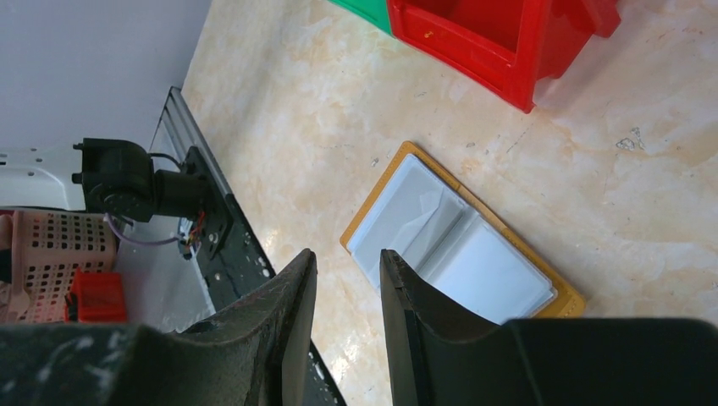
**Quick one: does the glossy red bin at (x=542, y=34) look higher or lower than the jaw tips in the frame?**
higher

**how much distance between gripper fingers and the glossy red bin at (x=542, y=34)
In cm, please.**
approx 12.6 centimeters

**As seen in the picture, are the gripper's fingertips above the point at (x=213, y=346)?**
yes

